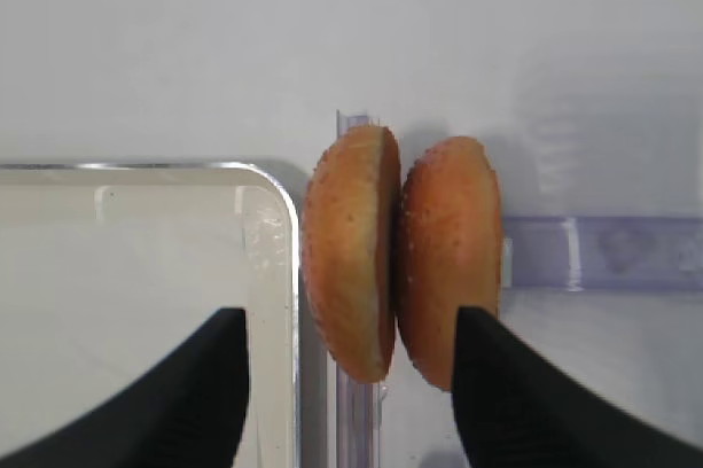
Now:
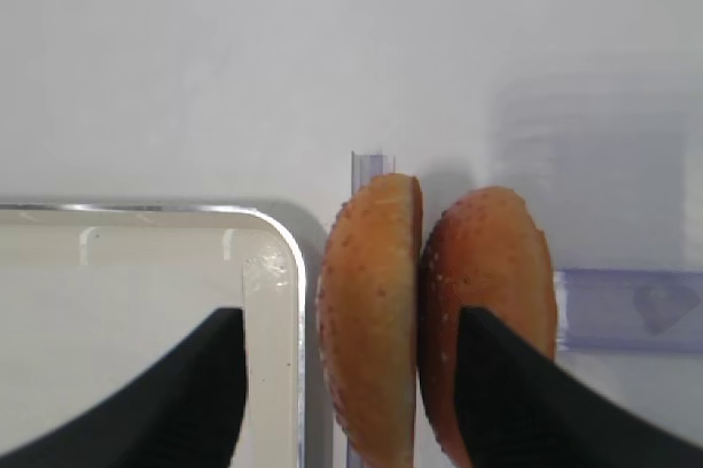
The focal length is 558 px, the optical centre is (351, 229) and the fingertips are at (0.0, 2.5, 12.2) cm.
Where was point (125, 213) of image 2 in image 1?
[135, 171]
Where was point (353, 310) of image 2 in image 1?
[328, 235]
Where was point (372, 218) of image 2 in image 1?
[345, 159]
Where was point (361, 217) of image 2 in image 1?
[336, 159]
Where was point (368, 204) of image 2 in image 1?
[343, 148]
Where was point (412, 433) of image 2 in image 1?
[380, 337]
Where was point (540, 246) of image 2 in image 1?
[492, 181]
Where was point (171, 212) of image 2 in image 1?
[177, 169]
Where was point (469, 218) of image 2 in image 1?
[433, 162]
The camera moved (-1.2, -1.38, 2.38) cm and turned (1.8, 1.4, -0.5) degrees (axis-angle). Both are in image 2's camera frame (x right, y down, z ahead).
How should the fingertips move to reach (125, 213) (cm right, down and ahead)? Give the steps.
Same point in image 1: (135, 171)
Lens distortion: small
Without the rotation = (135, 171) rotated by (-1.8, -1.4, 0.5) degrees = (120, 186)
Shift in y = 186 - 213 = -27 px
Pixels from centre = 186 - 229 = -43 px
Depth = (focal length * move down - pixels from centre * move ahead) / shift = (558 * (-1.38) - (-43) * 2.38) / (-27) = (-770.04 - (-102.34)) / (-27) = -667.7 / (-27) = 24.7 cm
Right of the camera = (x - centre x) * depth / focal length = (125 - 351) * 24.7 / 558 = -10.0 cm
Down from the camera = (y - centre y) * depth / focal length = (213 - 229) * 24.7 / 558 = -0.7 cm
Offset = (right, down, depth) - fingertips = (-10.0, -0.7, 24.7) - (0.0, 2.5, 12.2) = (-10.0, -3.2, 12.5) cm
Between the fingers? no
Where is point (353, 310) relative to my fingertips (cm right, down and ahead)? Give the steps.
Same point in image 1: (328, 235)
Lens distortion: small
Without the rotation = (328, 235) rotated by (-1.8, -1.4, 0.5) degrees = (314, 252)
Shift in y = 252 - 310 = -58 px
Pixels from centre = 252 - 229 = 23 px
Depth = (focal length * move down - pixels from centre * move ahead) / shift = (558 * (-1.38) - 23 * 2.38) / (-58) = (-770.04 - 54.74) / (-58) = -824.78 / (-58) = 14.2 cm
Right of the camera = (x - centre x) * depth / focal length = (353 - 351) * 14.2 / 558 = 0.1 cm
Down from the camera = (y - centre y) * depth / focal length = (310 - 229) * 14.2 / 558 = 2.1 cm
Offset = (right, down, depth) - fingertips = (0.1, 2.1, 14.2) - (0.0, 2.5, 12.2) = (0.1, -0.4, 2.0) cm
Between the fingers? no
